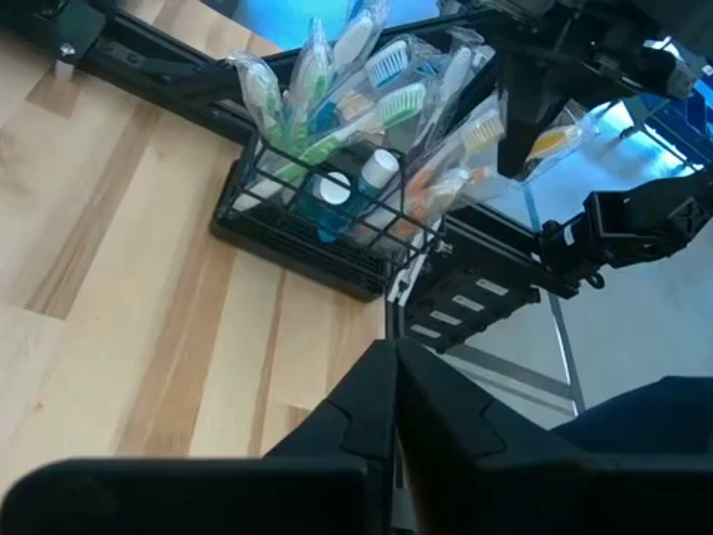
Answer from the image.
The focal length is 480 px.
Check which of point (606, 174) and point (285, 199) is farther from the camera.
a) point (606, 174) b) point (285, 199)
a
Pick the nearer of point (282, 176) and point (615, 131).
a) point (282, 176) b) point (615, 131)
a
At what distance from the camera does point (278, 422) appear?
a) 54 centimetres b) 32 centimetres
b
Guess how far point (228, 333) is from the lens.
a) 22 centimetres b) 34 centimetres
b
Estimate how far from the lens point (278, 332) is.
a) 55 centimetres b) 36 centimetres
b
Length of the straight line joining point (278, 332) and point (285, 199)?
a) 15 centimetres b) 10 centimetres c) 22 centimetres
b
